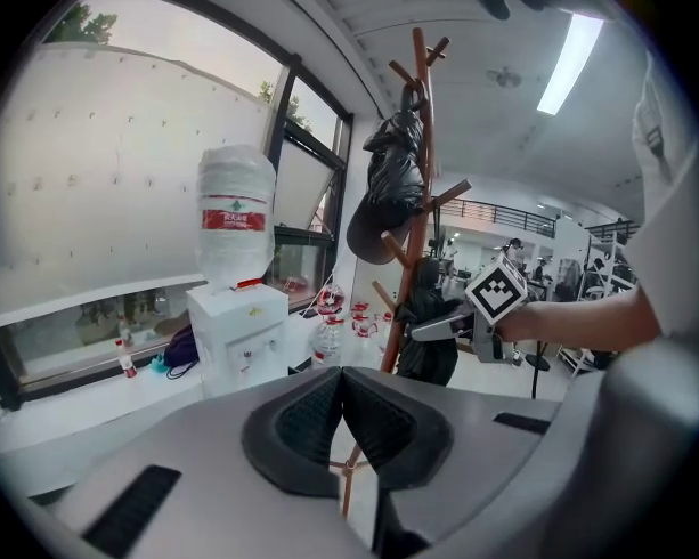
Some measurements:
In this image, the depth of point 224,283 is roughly 47 centimeters.
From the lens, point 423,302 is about 29 centimeters away.
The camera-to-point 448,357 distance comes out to 27 centimeters.
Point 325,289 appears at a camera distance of 164 centimeters.
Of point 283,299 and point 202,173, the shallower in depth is point 202,173.
